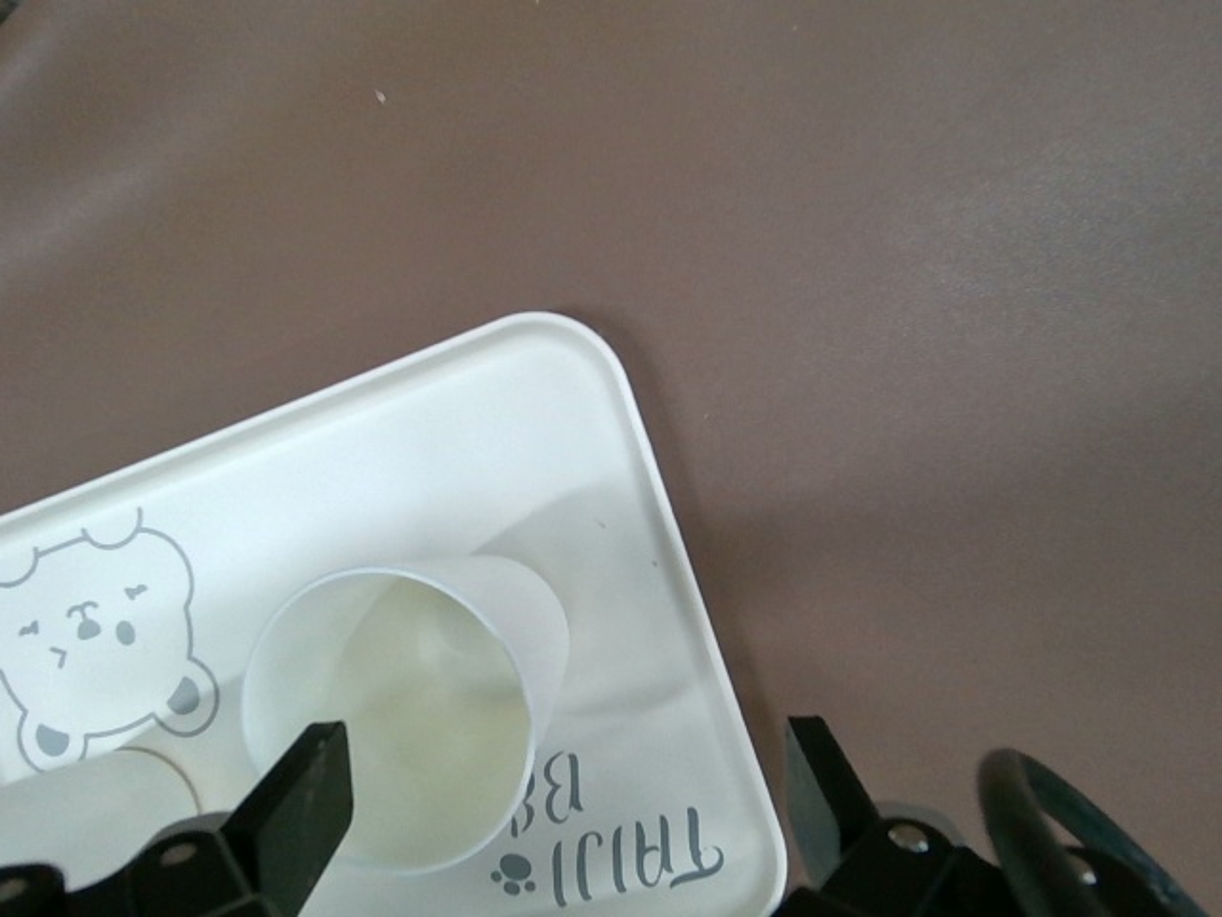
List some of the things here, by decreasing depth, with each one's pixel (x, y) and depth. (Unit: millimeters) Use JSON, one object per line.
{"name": "white tray", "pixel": [134, 602], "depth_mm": 283}
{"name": "white plastic cup", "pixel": [86, 818], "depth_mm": 272}
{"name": "white plastic cup", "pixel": [443, 677], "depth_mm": 254}

